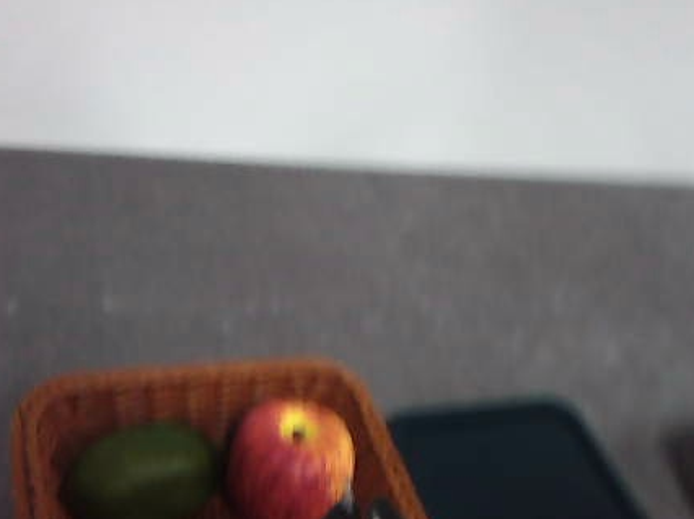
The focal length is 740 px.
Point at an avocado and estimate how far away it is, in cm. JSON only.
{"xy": [142, 477], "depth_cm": 37.7}
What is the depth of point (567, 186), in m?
0.868
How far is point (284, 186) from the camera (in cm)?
71.3
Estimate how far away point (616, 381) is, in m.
0.628
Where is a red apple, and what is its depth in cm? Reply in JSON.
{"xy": [290, 469], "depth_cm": 38.4}
